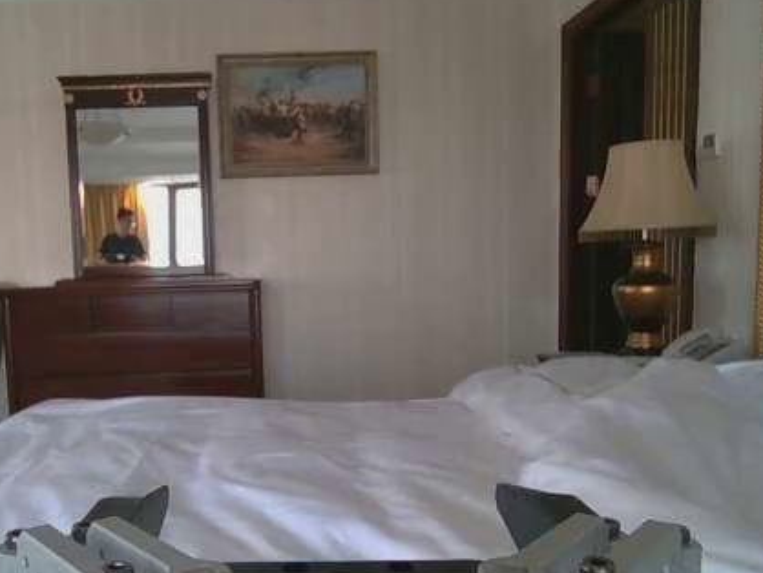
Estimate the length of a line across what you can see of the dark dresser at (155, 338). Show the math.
Actual span ~ 111.9 cm
Opposite edges: (5, 347), (260, 332)
Apparent span = sqrt((260 - 5)**2 + (347 - 332)**2) = 255 px
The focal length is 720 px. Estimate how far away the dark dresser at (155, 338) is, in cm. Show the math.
Distance from the camera = focal length * actual span / apparent span = 720 * 111.9 / 255 = 316.0 cm
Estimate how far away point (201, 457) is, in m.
1.23
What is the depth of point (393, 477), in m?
1.08
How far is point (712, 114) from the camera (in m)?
2.39
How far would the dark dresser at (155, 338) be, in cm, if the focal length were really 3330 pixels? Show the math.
Distance from the camera = focal length * actual span / apparent span = 3330 * 111.9 / 255 = 1461.3 cm
